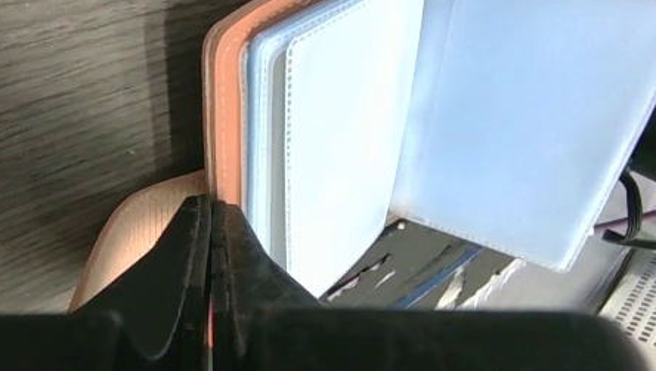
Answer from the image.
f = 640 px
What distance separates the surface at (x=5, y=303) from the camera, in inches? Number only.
5.1
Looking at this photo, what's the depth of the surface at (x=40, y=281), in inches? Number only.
5.3
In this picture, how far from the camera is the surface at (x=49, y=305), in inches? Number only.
5.6
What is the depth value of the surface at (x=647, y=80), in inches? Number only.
6.9
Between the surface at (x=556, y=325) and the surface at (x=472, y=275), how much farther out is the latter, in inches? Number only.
13.6
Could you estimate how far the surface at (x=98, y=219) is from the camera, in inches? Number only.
5.5
